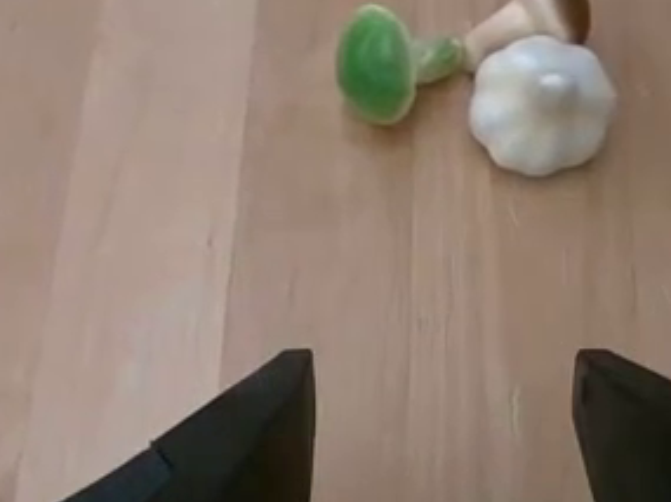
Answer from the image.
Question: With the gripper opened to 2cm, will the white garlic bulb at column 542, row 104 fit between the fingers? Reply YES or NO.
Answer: NO.

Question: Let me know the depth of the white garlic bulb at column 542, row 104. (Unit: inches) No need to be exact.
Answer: About 7in.

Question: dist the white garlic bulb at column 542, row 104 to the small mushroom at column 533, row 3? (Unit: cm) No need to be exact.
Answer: About 3cm.

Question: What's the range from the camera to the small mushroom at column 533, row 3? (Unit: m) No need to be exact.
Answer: About 0.20m.

